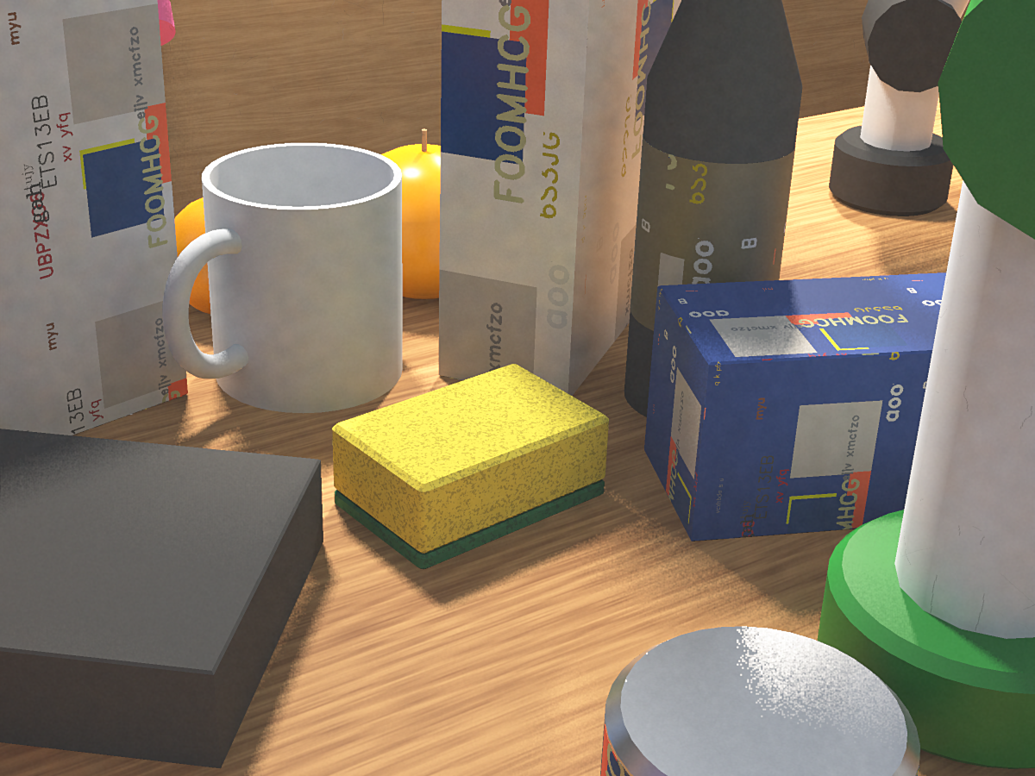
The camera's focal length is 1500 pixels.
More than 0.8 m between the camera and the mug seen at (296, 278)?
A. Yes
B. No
B. No
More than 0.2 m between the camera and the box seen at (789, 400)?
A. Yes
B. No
A. Yes
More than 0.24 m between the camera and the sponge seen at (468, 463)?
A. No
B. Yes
B. Yes
